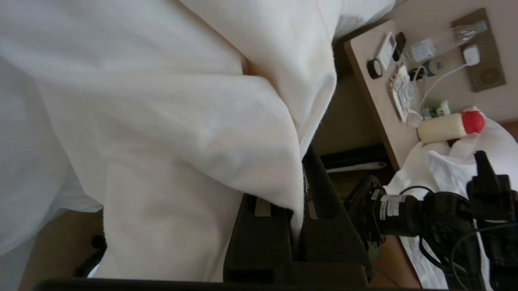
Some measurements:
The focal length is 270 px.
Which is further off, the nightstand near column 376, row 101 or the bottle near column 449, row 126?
Farther: the bottle
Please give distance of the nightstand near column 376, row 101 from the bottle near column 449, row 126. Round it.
That's roughly 30 cm.
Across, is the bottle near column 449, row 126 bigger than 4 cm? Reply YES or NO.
YES
